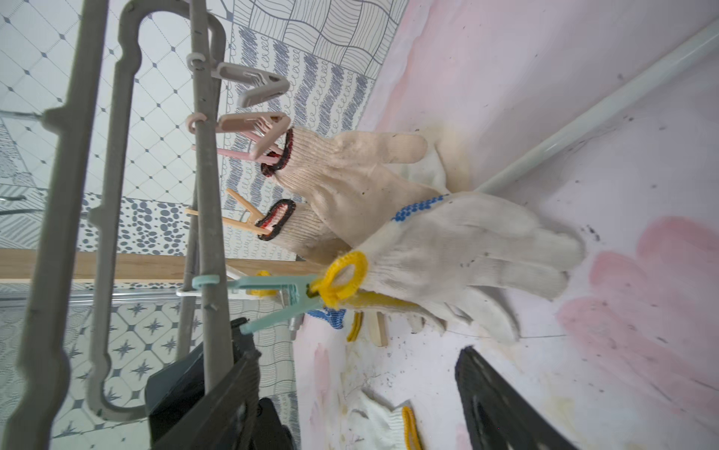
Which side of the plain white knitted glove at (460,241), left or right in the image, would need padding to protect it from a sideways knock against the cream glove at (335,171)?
left
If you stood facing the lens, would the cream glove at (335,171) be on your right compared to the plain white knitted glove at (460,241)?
yes
